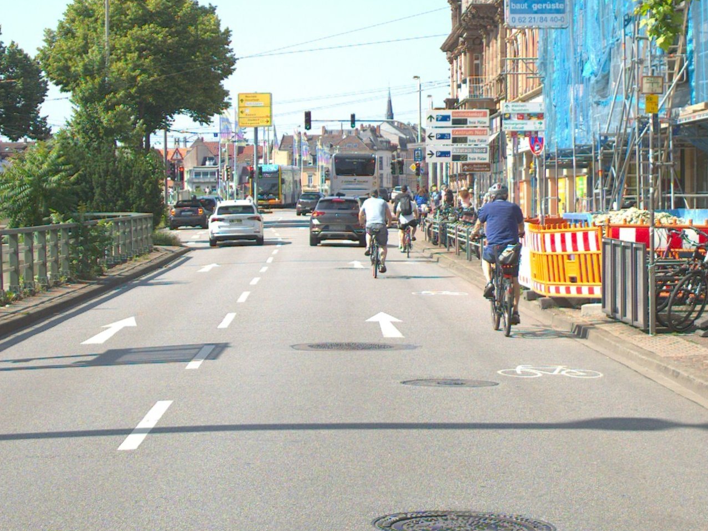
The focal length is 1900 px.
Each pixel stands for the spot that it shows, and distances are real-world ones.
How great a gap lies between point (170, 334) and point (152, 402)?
7.76 metres

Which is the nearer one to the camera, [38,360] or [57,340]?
[38,360]

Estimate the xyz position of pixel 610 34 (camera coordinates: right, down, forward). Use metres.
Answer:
(5.55, -4.97, 41.07)

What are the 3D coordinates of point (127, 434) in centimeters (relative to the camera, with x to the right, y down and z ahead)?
(-151, 112, 1268)

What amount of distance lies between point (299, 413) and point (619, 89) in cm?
2761

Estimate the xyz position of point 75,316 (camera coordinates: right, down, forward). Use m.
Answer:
(-3.89, 0.70, 26.54)

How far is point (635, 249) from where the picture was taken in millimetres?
22911

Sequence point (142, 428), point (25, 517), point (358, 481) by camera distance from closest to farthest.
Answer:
1. point (25, 517)
2. point (358, 481)
3. point (142, 428)

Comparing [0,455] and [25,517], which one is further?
[0,455]

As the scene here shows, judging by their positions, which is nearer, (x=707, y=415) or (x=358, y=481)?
(x=358, y=481)

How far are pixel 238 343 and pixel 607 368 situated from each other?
465cm

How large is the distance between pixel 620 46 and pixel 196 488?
1223 inches

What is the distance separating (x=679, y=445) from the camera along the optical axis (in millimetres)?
12268

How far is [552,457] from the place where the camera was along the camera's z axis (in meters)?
11.5

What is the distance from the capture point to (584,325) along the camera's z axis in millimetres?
23608

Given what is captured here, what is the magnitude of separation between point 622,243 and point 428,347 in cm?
475

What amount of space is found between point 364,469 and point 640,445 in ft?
7.02

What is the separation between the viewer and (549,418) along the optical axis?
1352cm

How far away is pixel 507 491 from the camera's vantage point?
10137 millimetres

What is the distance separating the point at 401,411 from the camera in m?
13.8

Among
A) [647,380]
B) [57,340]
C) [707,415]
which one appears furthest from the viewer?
[57,340]

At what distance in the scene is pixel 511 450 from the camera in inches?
466

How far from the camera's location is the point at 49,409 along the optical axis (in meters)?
14.6
